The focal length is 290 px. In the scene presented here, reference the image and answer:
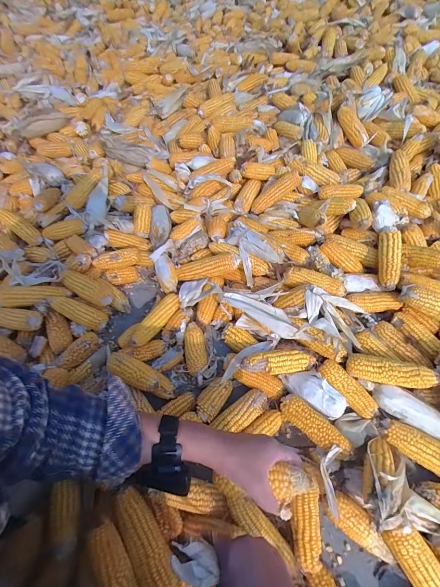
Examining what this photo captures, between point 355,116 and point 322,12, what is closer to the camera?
point 355,116

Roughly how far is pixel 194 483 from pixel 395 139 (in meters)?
1.177

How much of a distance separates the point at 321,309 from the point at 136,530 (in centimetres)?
51.8

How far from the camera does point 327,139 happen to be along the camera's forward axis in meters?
0.990

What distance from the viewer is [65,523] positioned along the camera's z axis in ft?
1.486

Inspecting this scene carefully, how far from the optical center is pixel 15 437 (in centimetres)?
27.7

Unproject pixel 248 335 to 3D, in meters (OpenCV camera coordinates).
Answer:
(0.063, 0.093, 0.646)

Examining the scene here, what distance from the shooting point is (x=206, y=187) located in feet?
2.814

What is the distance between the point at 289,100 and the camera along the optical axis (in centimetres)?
126.1

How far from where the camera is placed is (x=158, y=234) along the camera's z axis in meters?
0.766

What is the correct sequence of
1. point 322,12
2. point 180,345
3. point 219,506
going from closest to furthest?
1. point 219,506
2. point 180,345
3. point 322,12

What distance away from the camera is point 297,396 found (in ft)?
1.885

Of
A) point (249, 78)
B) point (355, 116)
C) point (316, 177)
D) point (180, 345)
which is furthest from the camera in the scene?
point (249, 78)

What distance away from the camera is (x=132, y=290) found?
779 mm

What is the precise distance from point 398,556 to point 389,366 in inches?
11.47

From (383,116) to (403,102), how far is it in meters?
0.074

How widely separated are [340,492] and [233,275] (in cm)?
48.6

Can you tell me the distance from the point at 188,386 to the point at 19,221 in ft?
2.227

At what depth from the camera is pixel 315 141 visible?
38.56 inches

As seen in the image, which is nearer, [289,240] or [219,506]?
[219,506]

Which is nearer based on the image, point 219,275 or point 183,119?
point 219,275

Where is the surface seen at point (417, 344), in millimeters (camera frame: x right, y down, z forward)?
(427, 109, 628)

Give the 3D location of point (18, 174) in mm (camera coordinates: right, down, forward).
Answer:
(-695, -412, 1005)
